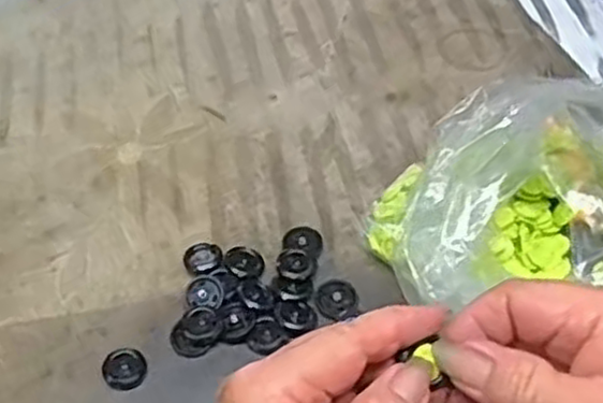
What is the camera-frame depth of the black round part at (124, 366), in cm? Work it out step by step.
Edges: (101, 369), (147, 369)
Physical size across the line of sight ≈ 2.2 cm
Apparent size = 147 − 101 = 46 px
Focal length ≈ 750 px
Depth = focal length × physical size / apparent size = 750 × 2.2 / 46 = 35.9 cm
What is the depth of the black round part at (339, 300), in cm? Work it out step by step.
Edges: (314, 300), (359, 300)
Physical size across the line of sight ≈ 2.2 cm
Apparent size = 359 − 314 = 45 px
Depth = focal length × physical size / apparent size = 750 × 2.2 / 45 = 36.7 cm
